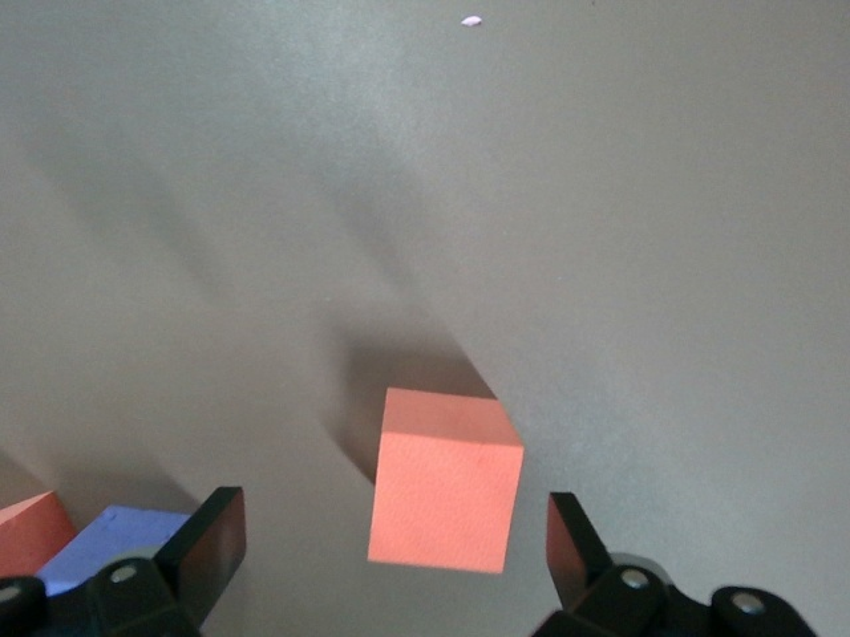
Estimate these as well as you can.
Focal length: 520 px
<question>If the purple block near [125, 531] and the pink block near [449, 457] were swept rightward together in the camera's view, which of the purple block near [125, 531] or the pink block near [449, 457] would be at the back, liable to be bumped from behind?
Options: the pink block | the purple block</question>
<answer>the purple block</answer>
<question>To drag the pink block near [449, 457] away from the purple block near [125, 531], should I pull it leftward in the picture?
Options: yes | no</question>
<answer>no</answer>
